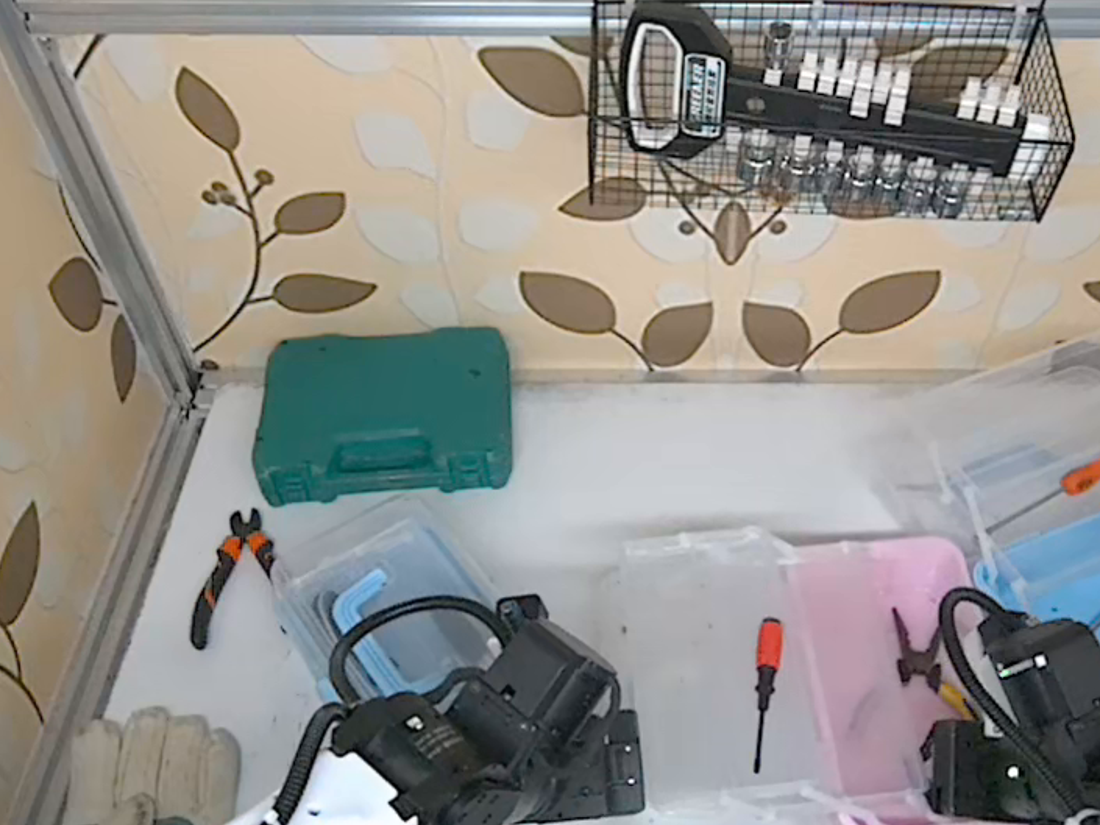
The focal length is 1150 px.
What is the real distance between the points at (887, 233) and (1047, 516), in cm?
32.0
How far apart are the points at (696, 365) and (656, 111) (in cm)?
40.3
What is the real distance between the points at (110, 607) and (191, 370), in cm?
28.6
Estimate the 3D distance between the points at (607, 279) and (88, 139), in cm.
49.3
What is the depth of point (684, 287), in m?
1.183
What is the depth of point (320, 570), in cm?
95.8
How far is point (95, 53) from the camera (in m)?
0.987
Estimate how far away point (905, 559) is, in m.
1.013
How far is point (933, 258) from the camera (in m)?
1.146
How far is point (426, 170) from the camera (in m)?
1.065
